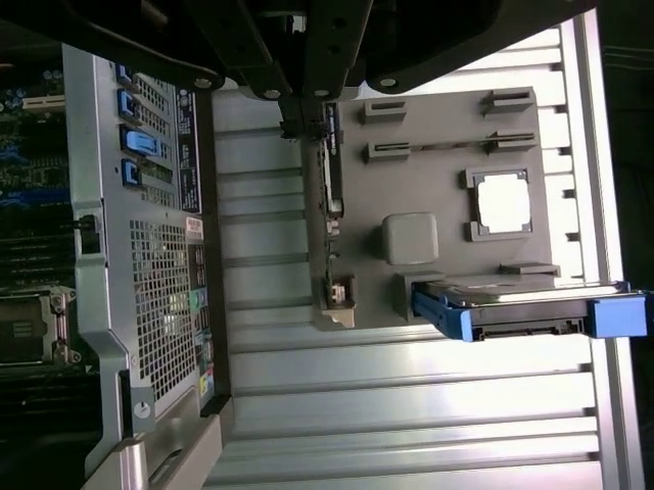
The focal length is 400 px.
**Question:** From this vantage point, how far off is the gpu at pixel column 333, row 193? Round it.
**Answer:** 0.29 m, roughly.

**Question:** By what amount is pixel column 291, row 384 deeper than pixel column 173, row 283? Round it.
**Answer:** 0.08 m more distance.

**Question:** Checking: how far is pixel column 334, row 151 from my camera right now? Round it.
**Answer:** The depth is 0.29 m.

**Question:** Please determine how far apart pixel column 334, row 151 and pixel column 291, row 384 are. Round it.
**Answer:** Approximately 0.21 m.

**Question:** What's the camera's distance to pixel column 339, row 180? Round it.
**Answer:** Roughly 0.29 m.

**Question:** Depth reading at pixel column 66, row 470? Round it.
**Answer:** 0.29 m from the camera.

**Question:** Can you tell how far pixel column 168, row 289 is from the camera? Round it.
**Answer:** About 0.28 m.

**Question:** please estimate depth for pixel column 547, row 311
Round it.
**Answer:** About 0.21 m.

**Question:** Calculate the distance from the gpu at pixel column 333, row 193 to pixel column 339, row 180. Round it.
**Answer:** It comes to 0.01 m.

